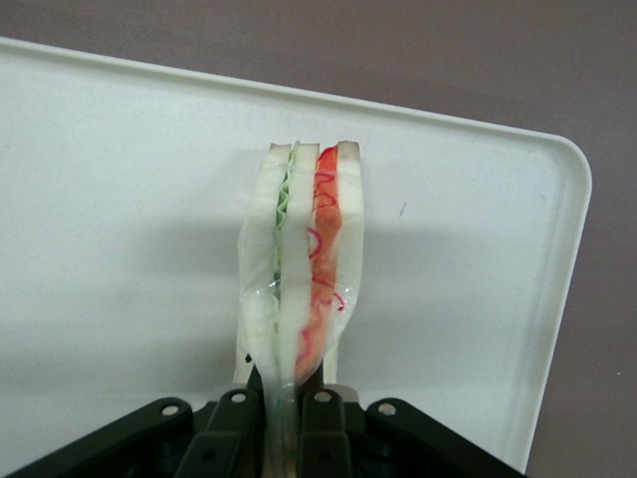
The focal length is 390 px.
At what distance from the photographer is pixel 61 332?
8.24 inches

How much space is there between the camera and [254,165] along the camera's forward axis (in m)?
0.210

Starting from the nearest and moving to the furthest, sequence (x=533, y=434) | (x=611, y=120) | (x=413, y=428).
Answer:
(x=413, y=428) < (x=611, y=120) < (x=533, y=434)

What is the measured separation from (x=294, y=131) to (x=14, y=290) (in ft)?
0.558

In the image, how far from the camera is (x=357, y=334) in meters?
0.237

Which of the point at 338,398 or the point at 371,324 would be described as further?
the point at 371,324

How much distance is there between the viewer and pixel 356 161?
0.170 metres

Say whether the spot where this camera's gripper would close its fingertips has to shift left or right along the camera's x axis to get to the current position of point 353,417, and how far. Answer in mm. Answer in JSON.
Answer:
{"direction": "right", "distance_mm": 22}

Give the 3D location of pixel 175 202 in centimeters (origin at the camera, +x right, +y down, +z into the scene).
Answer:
(-7.8, -2.2, 20.7)

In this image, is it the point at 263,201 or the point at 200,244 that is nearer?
the point at 263,201

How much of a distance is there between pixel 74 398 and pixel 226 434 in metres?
0.175

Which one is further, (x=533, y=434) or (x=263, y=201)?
(x=533, y=434)

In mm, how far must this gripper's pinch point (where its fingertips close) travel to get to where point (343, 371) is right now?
84

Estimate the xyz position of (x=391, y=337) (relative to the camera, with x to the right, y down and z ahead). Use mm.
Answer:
(44, 58, 241)

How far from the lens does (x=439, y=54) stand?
0.712 ft

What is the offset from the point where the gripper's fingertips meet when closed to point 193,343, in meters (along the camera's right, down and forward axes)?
(-0.061, 0.005, 0.059)

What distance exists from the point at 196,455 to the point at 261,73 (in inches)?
7.12

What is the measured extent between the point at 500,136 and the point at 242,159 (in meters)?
0.152

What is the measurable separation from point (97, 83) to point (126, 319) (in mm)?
124

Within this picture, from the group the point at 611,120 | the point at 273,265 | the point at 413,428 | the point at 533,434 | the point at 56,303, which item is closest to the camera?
the point at 413,428

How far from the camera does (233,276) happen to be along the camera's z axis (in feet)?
0.718

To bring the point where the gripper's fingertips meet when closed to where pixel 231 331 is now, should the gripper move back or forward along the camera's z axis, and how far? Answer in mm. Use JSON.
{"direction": "forward", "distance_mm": 61}

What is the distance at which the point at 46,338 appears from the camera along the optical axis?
0.209 metres

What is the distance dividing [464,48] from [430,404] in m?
0.221

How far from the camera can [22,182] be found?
194 millimetres

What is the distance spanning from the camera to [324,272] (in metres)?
0.142

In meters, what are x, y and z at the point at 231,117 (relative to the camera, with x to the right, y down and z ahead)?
(-0.048, -0.067, 0.204)
